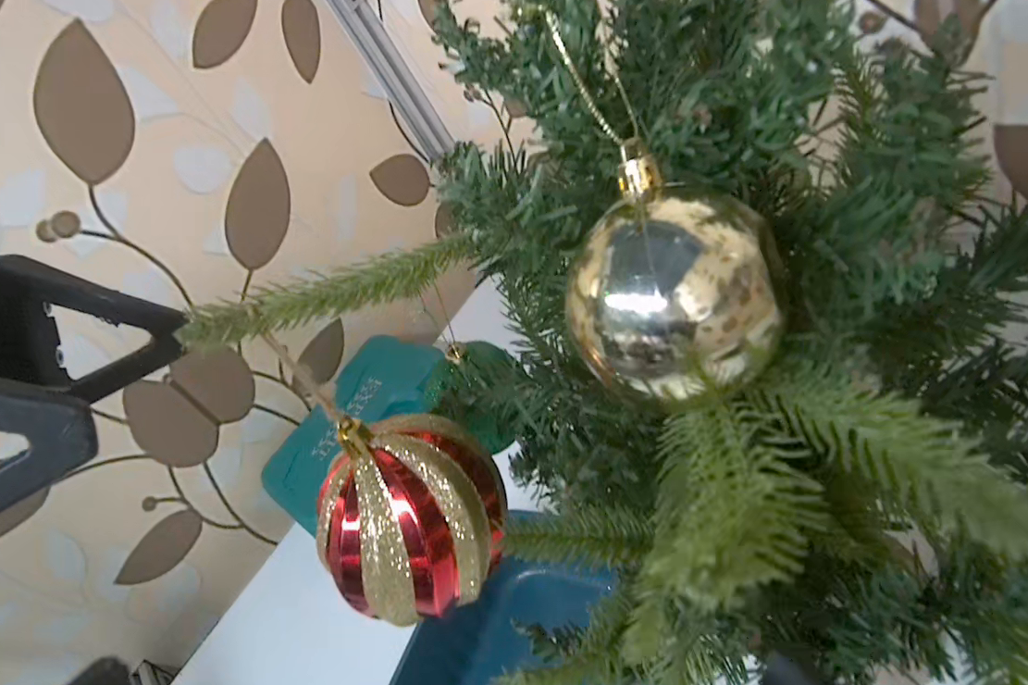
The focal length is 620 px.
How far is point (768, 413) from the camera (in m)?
0.177
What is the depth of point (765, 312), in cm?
15.7
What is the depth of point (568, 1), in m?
0.173
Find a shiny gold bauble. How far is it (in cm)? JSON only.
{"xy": [675, 312], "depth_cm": 15.3}
